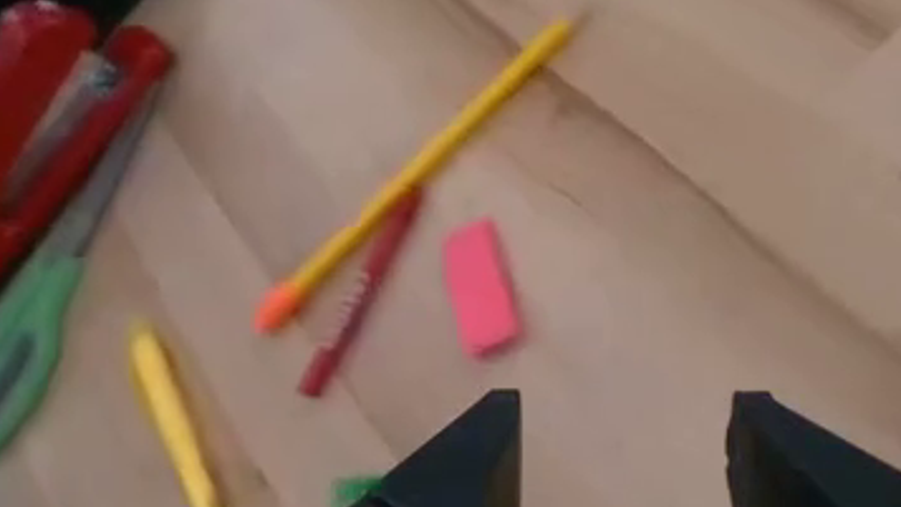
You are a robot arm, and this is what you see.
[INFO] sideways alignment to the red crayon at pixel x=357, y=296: Left: 3.4in
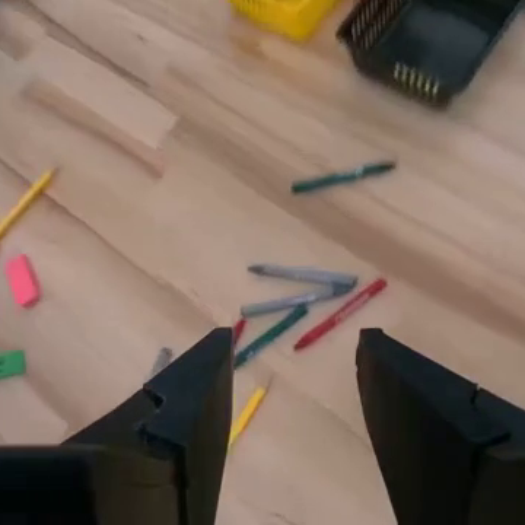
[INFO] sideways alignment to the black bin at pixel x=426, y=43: Right: 5.5in
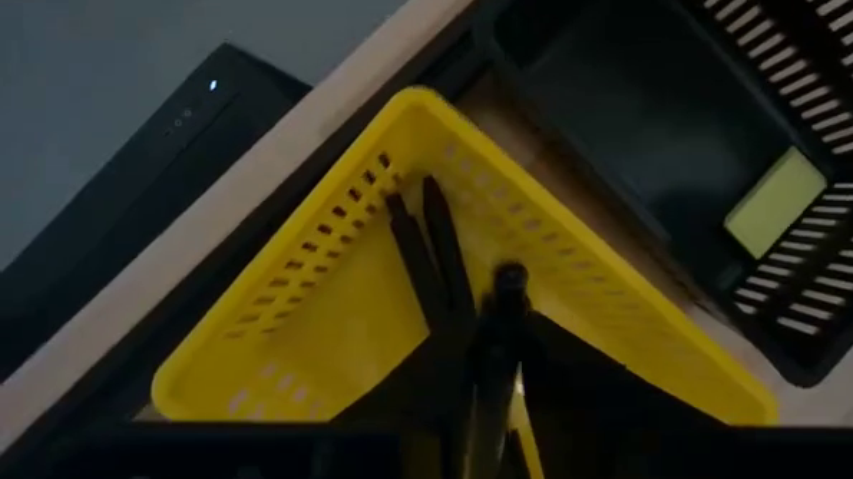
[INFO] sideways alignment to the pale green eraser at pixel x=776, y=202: Right: 4.7in
